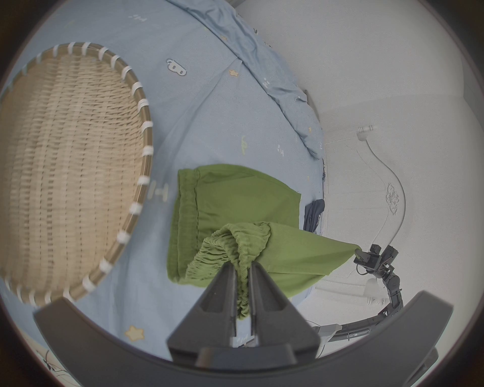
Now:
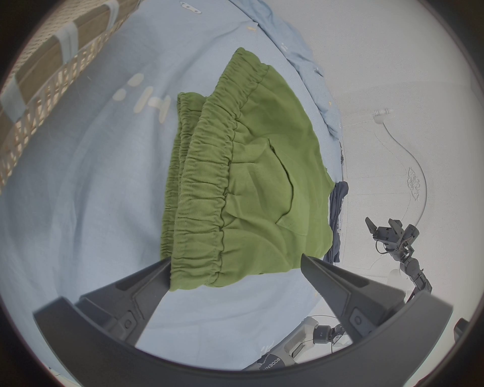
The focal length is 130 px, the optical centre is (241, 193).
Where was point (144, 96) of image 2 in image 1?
[151, 187]
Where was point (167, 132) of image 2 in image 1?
[168, 208]
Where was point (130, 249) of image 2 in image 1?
[154, 268]
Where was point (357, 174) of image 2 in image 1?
[337, 190]
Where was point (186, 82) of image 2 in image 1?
[175, 168]
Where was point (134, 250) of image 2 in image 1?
[156, 269]
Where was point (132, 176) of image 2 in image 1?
[153, 234]
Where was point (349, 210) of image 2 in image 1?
[329, 223]
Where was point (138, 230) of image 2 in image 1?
[158, 259]
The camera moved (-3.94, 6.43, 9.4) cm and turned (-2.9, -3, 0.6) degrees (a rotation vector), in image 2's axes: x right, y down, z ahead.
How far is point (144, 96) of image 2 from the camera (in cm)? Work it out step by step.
In image 1: (151, 187)
Lens distortion: too large to triangulate
Depth by eye ≈ 7.5 cm
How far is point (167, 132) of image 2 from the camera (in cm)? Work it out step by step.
In image 1: (168, 208)
Lens distortion: too large to triangulate
Depth by eye ≈ 9.2 cm
